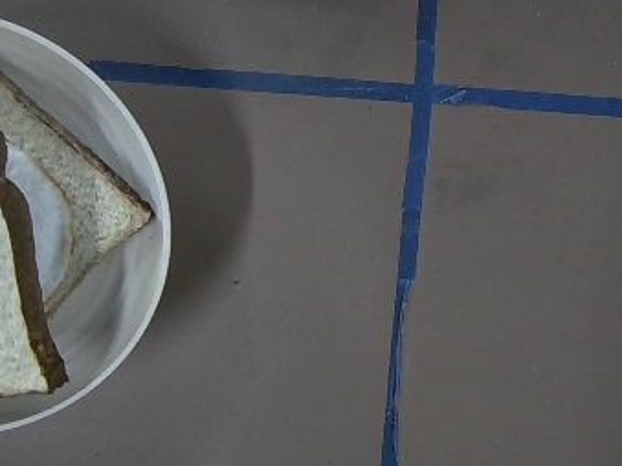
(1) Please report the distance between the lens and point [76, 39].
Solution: The range from the camera to point [76, 39] is 45.3 centimetres.
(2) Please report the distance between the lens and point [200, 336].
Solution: The range from the camera to point [200, 336] is 48.0 centimetres.
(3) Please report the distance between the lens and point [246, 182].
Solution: The range from the camera to point [246, 182] is 46.2 centimetres.
